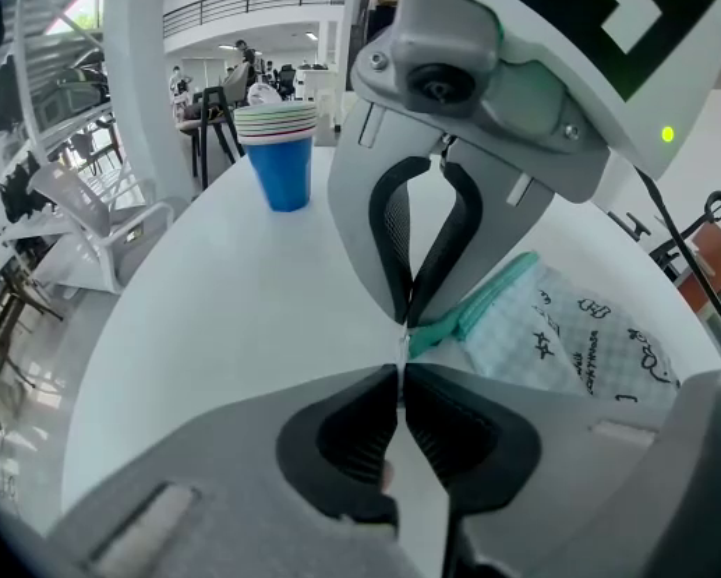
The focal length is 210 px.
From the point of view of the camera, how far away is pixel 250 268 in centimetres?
16.3

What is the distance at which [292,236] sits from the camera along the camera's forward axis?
18.6 centimetres

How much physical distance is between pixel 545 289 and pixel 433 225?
12.3cm

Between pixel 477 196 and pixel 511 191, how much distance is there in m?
0.016

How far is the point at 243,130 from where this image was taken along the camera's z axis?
13.9cm

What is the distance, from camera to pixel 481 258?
0.316 ft

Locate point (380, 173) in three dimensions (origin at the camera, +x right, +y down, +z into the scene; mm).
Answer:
(8, -54, 89)

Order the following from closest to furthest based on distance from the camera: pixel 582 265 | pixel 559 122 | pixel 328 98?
pixel 559 122
pixel 582 265
pixel 328 98

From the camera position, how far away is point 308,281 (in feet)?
0.509

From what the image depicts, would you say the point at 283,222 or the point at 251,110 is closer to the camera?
the point at 251,110

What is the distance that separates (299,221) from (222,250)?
0.252 feet

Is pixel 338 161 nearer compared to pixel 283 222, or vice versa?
pixel 338 161

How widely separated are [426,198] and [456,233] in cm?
16.5

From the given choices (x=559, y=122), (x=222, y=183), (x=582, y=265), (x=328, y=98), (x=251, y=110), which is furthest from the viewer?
(x=328, y=98)

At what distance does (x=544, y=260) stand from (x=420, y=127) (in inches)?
7.69

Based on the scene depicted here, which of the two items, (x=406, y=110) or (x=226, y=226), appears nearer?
(x=406, y=110)

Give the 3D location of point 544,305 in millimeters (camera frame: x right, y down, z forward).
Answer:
(136, 16, 122)

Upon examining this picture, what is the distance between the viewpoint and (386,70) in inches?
2.12

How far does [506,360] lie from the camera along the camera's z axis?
0.322 feet

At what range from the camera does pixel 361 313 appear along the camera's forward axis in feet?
0.456

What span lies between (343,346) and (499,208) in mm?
113

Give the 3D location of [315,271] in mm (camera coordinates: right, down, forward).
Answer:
(-34, -13, 161)

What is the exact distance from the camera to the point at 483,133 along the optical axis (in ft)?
0.207
